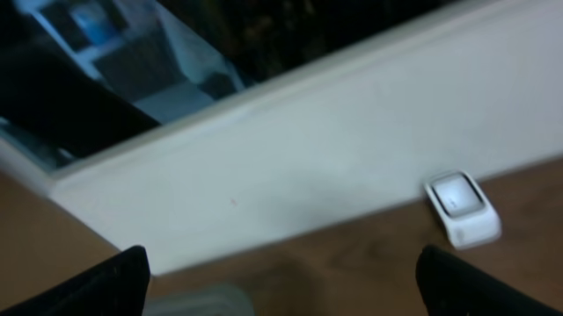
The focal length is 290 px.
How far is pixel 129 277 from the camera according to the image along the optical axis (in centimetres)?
8.4

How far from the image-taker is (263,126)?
0.52 meters

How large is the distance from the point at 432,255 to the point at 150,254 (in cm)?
78.8

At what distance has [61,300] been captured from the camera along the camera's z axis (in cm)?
6.1

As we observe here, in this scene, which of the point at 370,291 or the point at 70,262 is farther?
the point at 70,262

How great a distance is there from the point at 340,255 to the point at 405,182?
216mm

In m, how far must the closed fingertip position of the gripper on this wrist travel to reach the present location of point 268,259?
0.64

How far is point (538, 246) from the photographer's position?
19.50 inches

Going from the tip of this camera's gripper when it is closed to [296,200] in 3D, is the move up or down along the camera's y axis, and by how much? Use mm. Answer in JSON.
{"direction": "down", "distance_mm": 60}

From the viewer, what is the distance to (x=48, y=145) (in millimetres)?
562

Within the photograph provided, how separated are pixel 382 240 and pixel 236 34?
50.0 cm

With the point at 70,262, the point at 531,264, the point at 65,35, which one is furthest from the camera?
the point at 70,262

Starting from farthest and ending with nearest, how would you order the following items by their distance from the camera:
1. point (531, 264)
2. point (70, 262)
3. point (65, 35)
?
1. point (70, 262)
2. point (531, 264)
3. point (65, 35)

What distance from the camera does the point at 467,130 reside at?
1.789ft

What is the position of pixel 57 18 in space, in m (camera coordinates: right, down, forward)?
(-0.343, -0.213, 0.429)

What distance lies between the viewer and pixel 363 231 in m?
0.65

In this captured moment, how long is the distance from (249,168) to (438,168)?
1.308 ft

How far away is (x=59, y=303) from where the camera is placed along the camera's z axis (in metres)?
0.06

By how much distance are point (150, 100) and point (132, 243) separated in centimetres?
39.6

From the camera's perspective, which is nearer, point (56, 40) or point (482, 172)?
point (56, 40)

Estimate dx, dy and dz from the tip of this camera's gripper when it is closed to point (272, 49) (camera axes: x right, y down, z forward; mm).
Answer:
(-17, -214, 375)

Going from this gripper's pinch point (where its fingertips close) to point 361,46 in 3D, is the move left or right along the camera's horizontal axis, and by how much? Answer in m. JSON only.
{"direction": "right", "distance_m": 0.130}

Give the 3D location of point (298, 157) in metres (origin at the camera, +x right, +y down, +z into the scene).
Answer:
(0.030, -0.002, 0.567)

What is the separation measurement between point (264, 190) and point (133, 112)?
0.30m

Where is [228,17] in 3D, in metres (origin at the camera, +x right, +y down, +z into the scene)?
(-0.085, -0.218, 0.437)

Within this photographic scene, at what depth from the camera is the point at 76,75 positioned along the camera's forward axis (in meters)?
0.48

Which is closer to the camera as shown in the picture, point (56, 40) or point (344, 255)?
point (56, 40)
